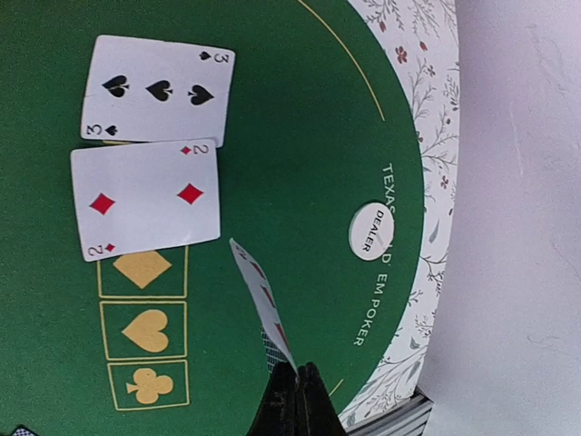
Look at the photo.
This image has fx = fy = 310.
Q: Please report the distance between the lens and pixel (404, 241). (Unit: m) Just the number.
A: 0.271
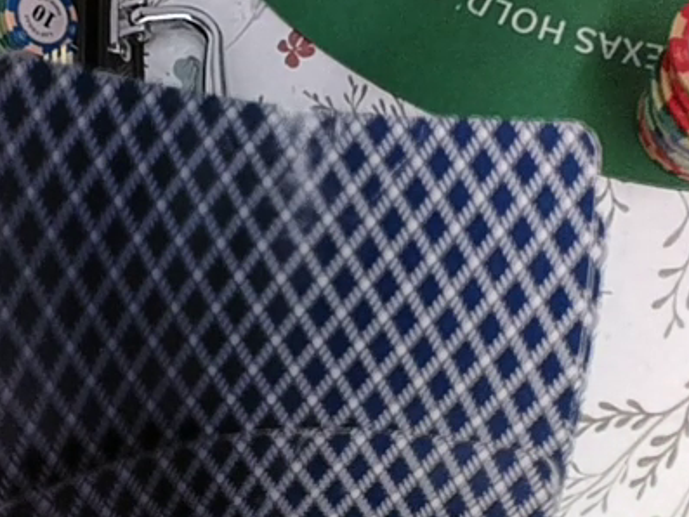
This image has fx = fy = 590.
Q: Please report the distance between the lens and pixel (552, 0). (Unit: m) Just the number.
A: 0.197
